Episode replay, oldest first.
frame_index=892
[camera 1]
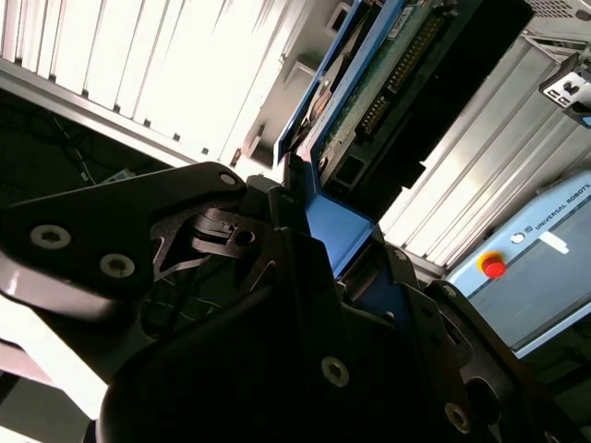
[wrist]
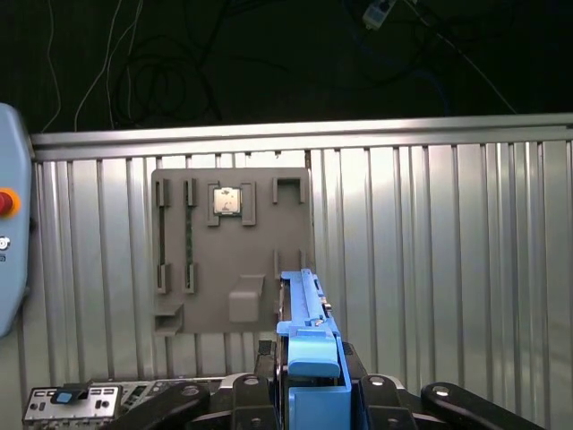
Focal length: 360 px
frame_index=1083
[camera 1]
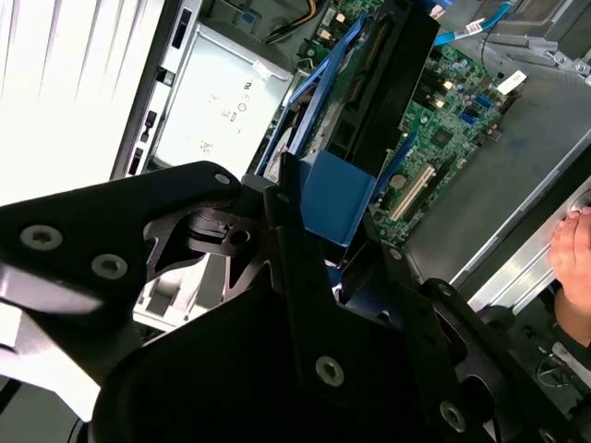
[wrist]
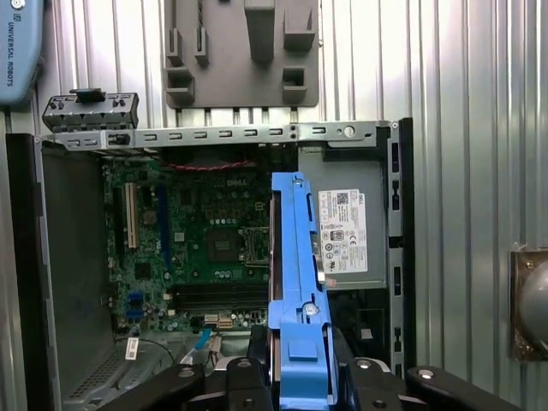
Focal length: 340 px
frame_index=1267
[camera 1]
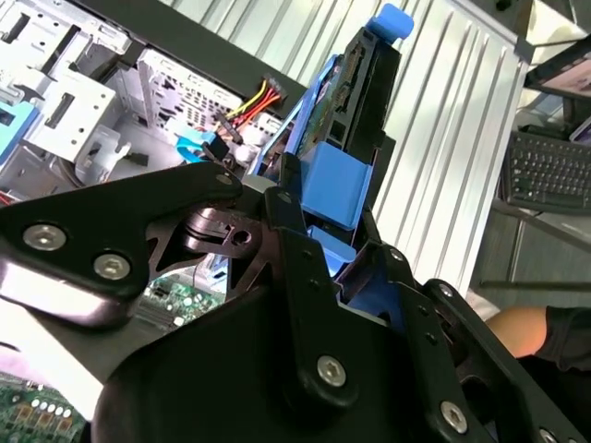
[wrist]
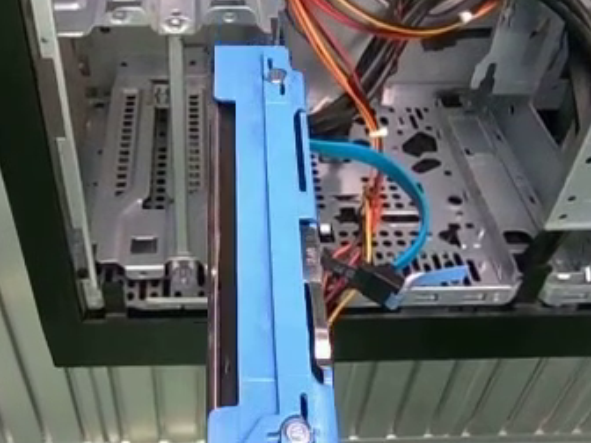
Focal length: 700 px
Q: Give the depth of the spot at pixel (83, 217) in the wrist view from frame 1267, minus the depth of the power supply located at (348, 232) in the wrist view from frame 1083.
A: -4.9 centimeters
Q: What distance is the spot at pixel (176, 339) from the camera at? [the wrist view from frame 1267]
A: Approx. 31.4 centimeters
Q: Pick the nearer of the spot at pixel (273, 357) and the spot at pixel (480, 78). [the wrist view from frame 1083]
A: The spot at pixel (273, 357)
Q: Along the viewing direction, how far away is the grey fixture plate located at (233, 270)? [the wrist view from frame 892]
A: Approx. 46.6 centimeters
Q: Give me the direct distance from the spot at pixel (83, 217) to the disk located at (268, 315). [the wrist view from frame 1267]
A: Approx. 13.5 centimeters
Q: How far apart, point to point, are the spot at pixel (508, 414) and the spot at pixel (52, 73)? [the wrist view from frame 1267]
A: Approx. 63.4 centimeters
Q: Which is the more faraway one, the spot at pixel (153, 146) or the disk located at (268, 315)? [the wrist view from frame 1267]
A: The spot at pixel (153, 146)
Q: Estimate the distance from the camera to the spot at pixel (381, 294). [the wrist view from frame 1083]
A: Approx. 32.1 centimeters
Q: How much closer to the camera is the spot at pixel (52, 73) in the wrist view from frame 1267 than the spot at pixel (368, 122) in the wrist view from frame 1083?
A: 7.5 centimeters
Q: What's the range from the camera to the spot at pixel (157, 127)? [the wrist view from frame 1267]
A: Approx. 37.4 centimeters
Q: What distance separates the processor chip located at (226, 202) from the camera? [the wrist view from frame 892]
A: Approx. 45.3 centimeters
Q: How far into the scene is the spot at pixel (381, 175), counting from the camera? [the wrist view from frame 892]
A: Approx. 47.7 centimeters
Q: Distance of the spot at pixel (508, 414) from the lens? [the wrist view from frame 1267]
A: Approx. 72.6 centimeters
